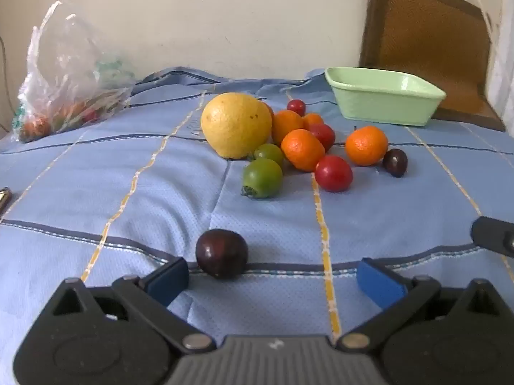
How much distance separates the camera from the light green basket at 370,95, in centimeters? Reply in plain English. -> The estimated depth of the light green basket at 370,95 from the camera is 31.3 centimeters.
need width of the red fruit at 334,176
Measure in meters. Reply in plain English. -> To grasp the red fruit at 334,176, the gripper must open about 0.029 meters.
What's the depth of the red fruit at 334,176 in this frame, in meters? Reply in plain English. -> The estimated depth of the red fruit at 334,176 from the camera is 0.195 meters.
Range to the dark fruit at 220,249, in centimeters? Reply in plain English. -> The dark fruit at 220,249 appears at a camera distance of 13.0 centimeters.
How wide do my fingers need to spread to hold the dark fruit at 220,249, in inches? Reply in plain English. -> The span of the dark fruit at 220,249 from edge to edge is 1.1 inches.
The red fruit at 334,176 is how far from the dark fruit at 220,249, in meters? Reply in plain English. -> A string stretched from the dark fruit at 220,249 to the red fruit at 334,176 would measure 0.105 meters.
